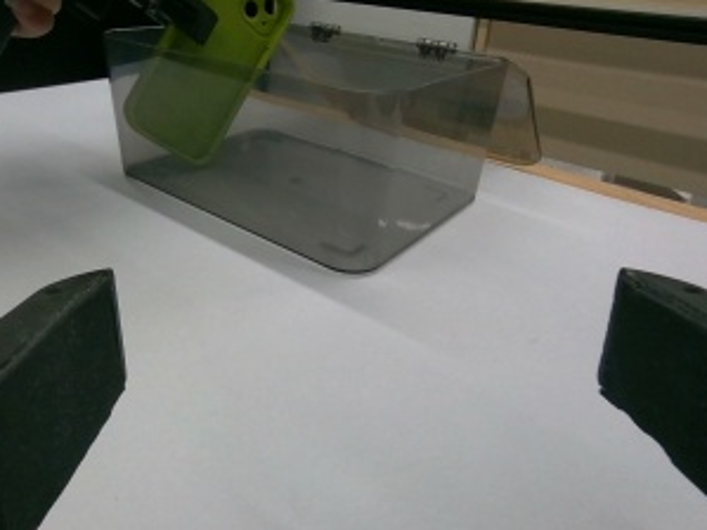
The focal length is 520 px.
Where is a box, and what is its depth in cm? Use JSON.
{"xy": [374, 117], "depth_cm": 23.6}
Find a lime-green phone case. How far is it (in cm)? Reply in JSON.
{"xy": [185, 98], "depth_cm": 30.3}
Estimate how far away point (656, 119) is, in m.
1.245
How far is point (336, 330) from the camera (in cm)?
24.0
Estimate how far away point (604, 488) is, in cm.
17.3
